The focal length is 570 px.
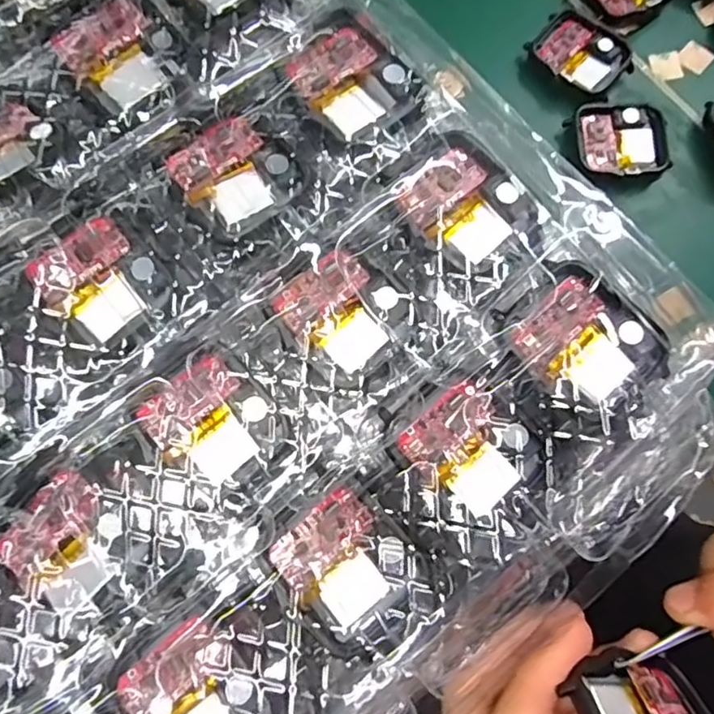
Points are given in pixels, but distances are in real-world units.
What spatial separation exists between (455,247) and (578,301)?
0.040 metres

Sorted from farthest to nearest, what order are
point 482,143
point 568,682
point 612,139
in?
1. point 612,139
2. point 482,143
3. point 568,682

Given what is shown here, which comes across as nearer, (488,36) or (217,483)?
(217,483)

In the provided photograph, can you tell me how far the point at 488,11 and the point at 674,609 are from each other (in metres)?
0.284

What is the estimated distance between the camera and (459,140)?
7.30 inches

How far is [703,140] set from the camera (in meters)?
0.277

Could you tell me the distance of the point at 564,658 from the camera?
164mm

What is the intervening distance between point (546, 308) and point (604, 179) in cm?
13.3

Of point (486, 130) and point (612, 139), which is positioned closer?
point (486, 130)

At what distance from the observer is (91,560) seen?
0.497 feet

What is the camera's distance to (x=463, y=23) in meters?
0.295

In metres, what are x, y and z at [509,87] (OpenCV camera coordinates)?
(0.076, -0.134, 0.287)

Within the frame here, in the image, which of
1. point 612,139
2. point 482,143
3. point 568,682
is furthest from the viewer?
point 612,139

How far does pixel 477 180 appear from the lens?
0.597 feet

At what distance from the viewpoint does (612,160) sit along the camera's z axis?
267 mm

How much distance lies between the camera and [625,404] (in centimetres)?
15.9

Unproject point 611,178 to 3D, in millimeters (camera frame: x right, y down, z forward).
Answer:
(119, -84, 269)

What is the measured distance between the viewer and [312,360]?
17.3 cm

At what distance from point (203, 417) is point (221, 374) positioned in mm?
14

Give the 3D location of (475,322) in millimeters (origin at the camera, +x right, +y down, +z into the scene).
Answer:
(36, -10, 174)

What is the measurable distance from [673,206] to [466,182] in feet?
0.482

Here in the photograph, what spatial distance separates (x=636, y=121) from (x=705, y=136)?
3.6 cm

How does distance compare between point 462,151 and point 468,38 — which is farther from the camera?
point 468,38
